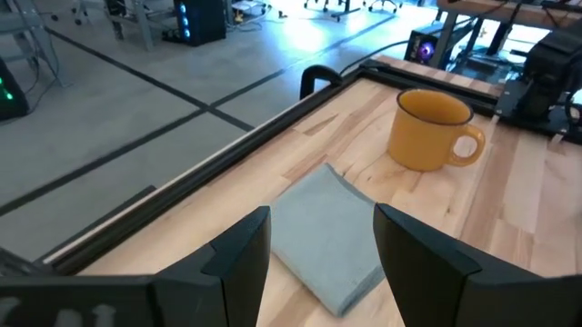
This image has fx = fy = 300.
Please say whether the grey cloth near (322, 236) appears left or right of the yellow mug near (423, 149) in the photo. left
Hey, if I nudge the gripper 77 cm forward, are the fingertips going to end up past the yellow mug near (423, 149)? yes
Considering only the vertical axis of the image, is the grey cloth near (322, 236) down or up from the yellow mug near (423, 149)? down
